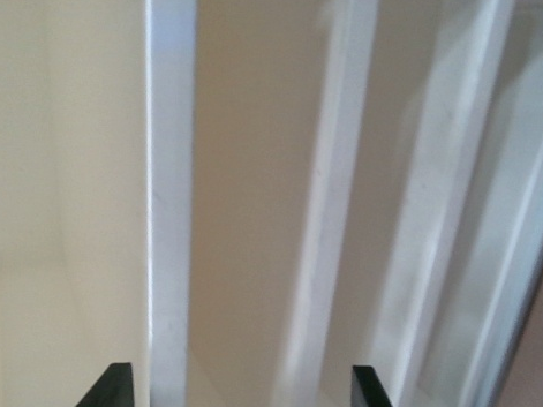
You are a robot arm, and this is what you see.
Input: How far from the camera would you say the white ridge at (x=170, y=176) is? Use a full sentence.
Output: From the viewpoint of this photo, the white ridge at (x=170, y=176) is 12.6 cm away.
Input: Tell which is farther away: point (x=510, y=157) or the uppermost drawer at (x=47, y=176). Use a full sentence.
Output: Depth comparison of point (x=510, y=157) and the uppermost drawer at (x=47, y=176): the farther is the uppermost drawer at (x=47, y=176).
